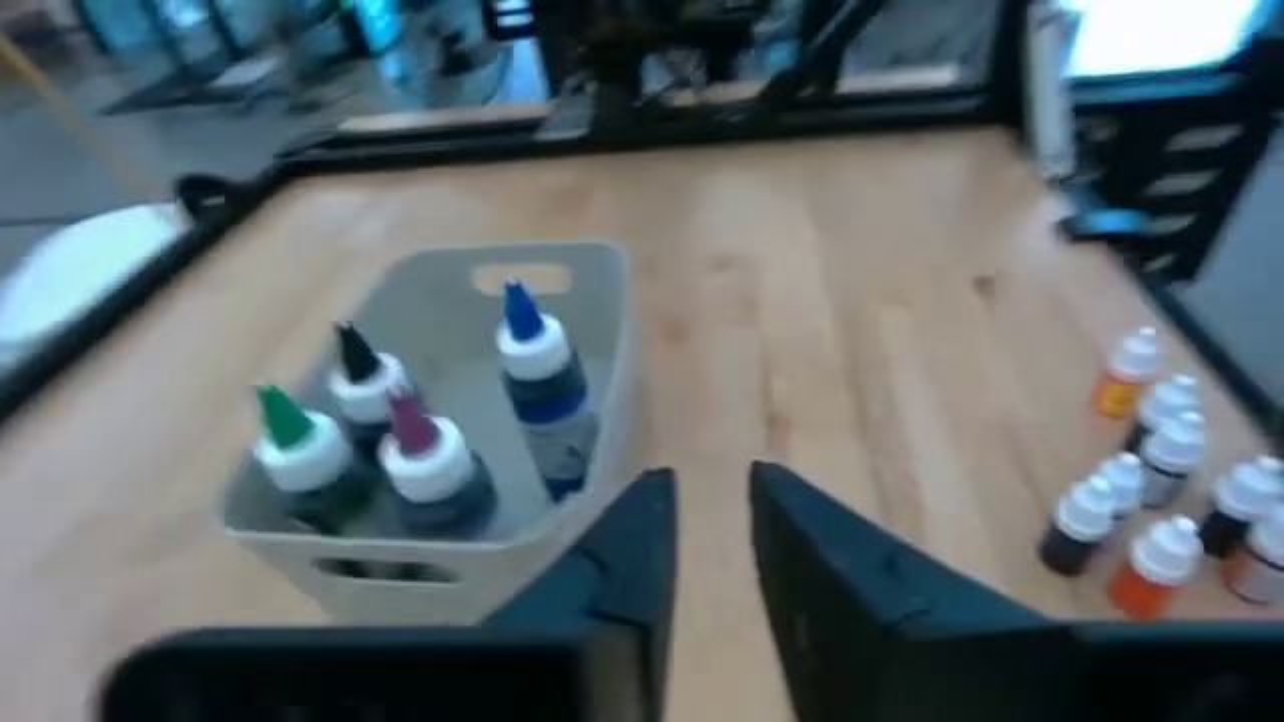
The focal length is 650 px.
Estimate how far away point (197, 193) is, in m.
0.646
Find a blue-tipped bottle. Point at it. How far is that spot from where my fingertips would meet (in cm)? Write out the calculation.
Where the fingertips would meet: at (707, 482), depth ≈ 11.0 cm
Blue-tipped bottle: at (546, 384), depth ≈ 27.1 cm
Ahead = object depth - fingertip depth = 27.1 - 11.0 = 16.1 cm
Right of the fingertips ≈ -5.2 cm
Down from the fingertips ≈ -1.3 cm
Straight-line distance = √(ahead² + right² + down²) = √(16.1² + (-5.2)² + (-1.3)²) = 17.0 cm
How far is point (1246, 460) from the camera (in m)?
0.299
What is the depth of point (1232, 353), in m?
0.349
